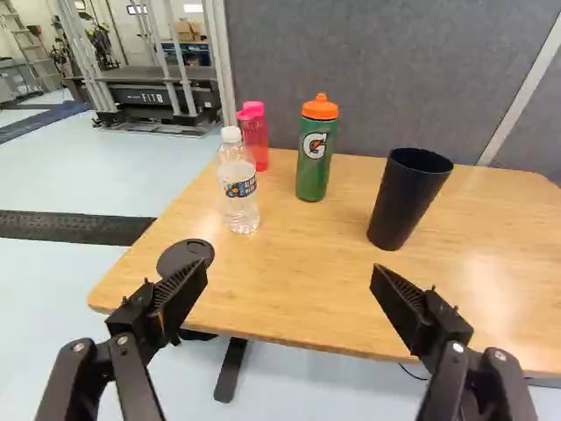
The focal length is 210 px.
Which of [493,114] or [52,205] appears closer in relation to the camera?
[493,114]

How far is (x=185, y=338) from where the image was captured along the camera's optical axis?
91.1 centimetres

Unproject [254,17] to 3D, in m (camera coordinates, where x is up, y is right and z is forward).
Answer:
(0.521, -0.085, 0.534)

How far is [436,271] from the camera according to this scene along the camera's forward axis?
0.356 metres

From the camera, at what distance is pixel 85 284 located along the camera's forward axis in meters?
1.088

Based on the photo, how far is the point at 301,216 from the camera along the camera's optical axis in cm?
45.7

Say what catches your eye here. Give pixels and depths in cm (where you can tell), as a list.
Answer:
- clear water bottle [239, 198]
- black tumbler [405, 202]: 31.2 cm
- green bottle [314, 164]: 42.9 cm
- pink bottle [256, 140]: 54.4 cm
- bench [289, 293]: 31.8 cm
- grey partition [351, 79]: 59.4 cm

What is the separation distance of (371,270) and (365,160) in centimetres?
44.1

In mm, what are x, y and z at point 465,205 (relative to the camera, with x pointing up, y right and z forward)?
(32, 431, 504)

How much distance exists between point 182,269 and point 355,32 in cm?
68.4

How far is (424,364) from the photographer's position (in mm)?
114

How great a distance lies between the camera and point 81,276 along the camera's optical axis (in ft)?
3.679

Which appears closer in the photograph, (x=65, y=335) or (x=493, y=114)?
(x=493, y=114)

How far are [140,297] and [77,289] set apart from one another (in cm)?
141.3

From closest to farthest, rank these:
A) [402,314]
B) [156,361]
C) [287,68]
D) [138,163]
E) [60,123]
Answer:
[402,314], [287,68], [156,361], [138,163], [60,123]

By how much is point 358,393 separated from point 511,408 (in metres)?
0.920

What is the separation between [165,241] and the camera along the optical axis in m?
0.387

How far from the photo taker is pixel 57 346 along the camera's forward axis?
867 mm
